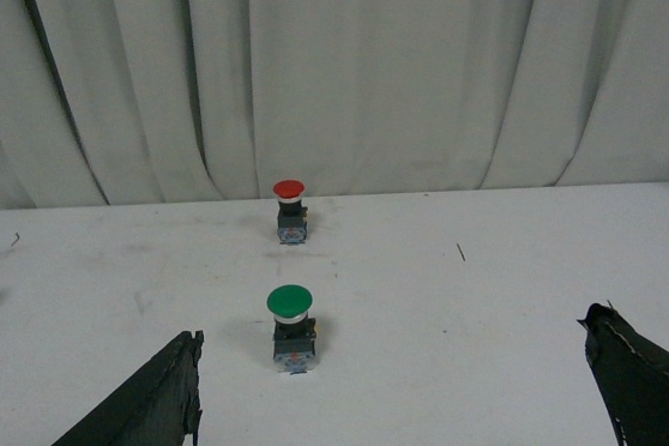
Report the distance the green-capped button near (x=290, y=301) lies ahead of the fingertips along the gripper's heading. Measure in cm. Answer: 24.4 cm
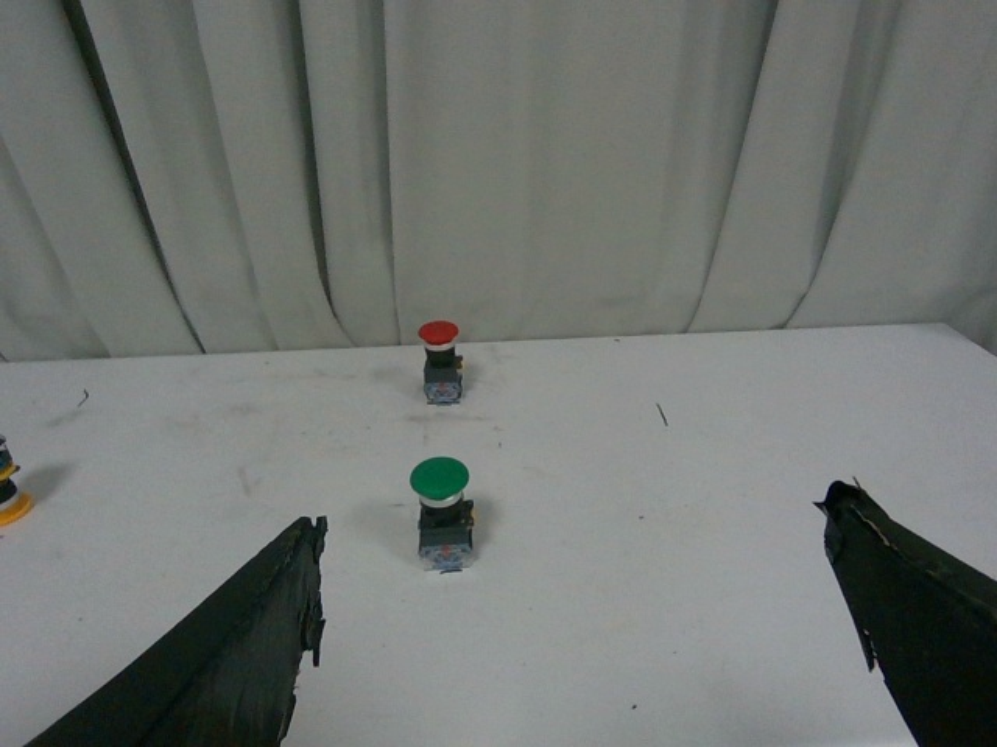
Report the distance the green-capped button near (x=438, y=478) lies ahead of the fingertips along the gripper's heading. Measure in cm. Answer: 24.4 cm
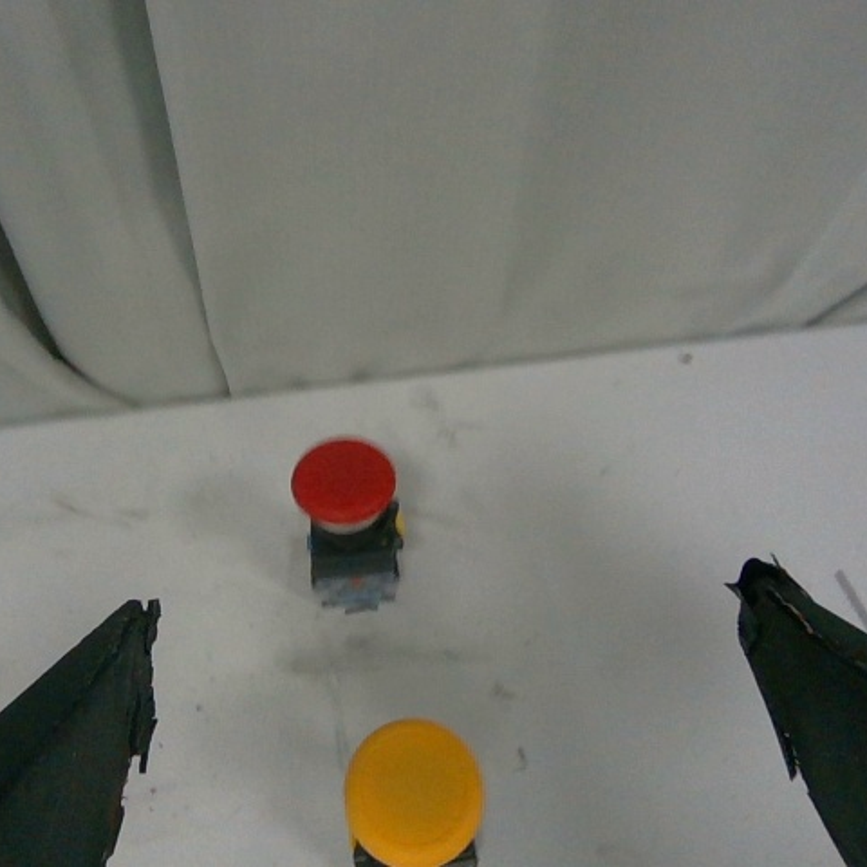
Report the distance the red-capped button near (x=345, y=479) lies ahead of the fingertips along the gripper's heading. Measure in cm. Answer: 14.4 cm
